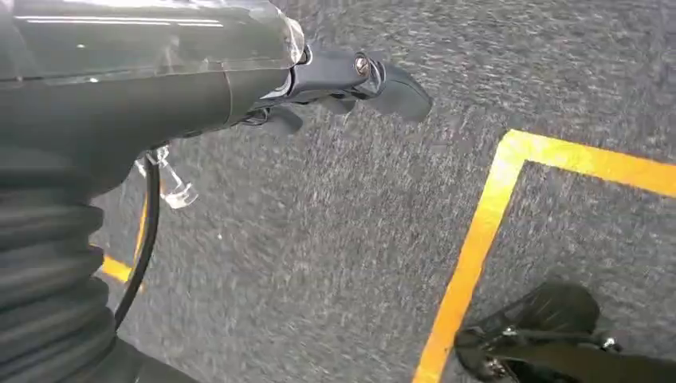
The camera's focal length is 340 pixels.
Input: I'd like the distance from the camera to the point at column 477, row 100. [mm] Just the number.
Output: 434
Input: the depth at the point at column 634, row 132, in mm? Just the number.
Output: 376
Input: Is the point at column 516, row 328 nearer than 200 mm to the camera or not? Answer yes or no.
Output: no
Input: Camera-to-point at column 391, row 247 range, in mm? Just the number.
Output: 463
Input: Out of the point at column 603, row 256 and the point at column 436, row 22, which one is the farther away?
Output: point at column 436, row 22
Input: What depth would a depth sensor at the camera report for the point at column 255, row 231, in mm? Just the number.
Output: 538
